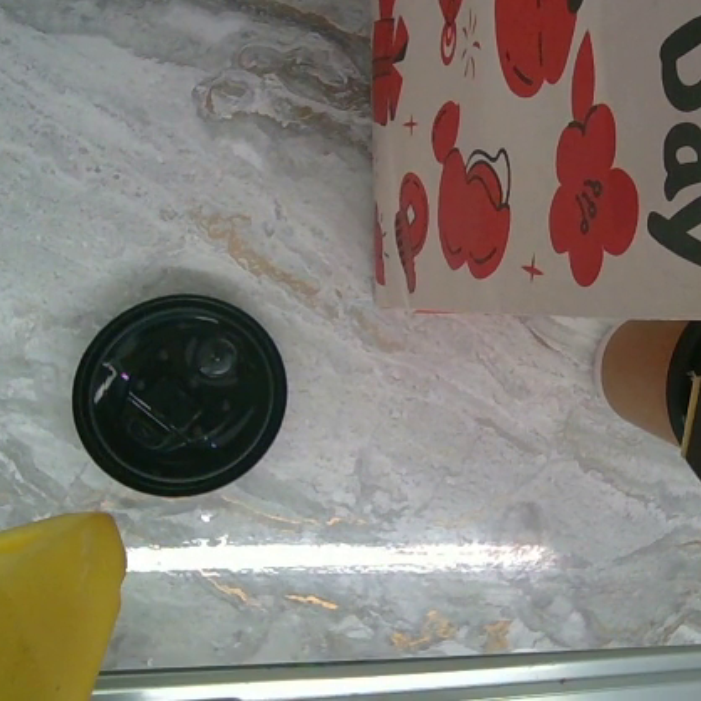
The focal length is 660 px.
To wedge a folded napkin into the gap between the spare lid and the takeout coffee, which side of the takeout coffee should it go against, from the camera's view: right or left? left
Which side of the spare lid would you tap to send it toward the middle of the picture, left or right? left
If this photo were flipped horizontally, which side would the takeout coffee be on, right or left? left
